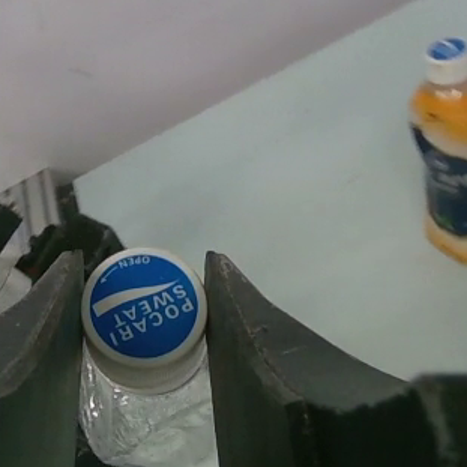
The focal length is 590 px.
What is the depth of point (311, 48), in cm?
88.8
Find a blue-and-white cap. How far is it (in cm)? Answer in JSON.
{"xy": [143, 298], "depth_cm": 13.1}
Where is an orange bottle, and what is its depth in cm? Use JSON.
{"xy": [454, 108], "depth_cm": 41.2}
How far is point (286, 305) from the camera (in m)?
0.58
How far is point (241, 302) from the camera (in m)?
0.10
